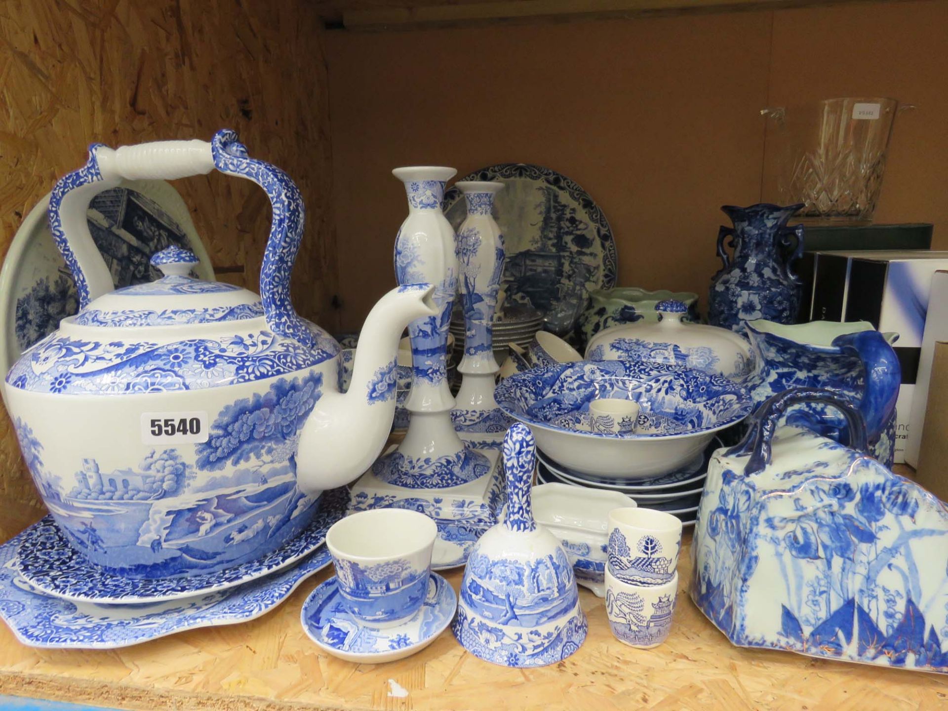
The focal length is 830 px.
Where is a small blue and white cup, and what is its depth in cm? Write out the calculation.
Pixel: (382, 563)
Endpoints: (376, 627), (388, 508)
Span in the image = √((388 - 376)² + (627 - 508)²) = 120 px
Real span ≈ 7.5 cm
Depth = focal length × real span / span in the image = 830 × 7.5 / 120 = 51.9 cm
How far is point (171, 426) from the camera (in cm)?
51.6
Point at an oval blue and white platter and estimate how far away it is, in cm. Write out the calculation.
Pixel: (114, 589)
Endpoints: (23, 577), (321, 543)
Span in the image = √((321 - 23)² + (577 - 543)²) = 300 px
Real span ≈ 20.5 cm
Depth = focal length × real span / span in the image = 830 × 20.5 / 300 = 56.7 cm
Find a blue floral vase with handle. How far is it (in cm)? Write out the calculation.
Pixel: (757, 267)
Endpoints: (741, 333), (771, 205)
Span in the image = √((771 - 741)² + (333 - 205)²) = 131 px
Real span ≈ 13.8 cm
Depth = focal length × real span / span in the image = 830 × 13.8 / 131 = 87.4 cm
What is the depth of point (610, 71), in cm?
105.9
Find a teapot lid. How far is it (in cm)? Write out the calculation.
Pixel: (172, 299)
Endpoints: (73, 317), (255, 294)
Span in the image = √((255 - 73)² + (317 - 294)²) = 183 px
Real span ≈ 12.4 cm
Depth = focal length × real span / span in the image = 830 × 12.4 / 183 = 56.2 cm
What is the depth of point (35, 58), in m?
0.619
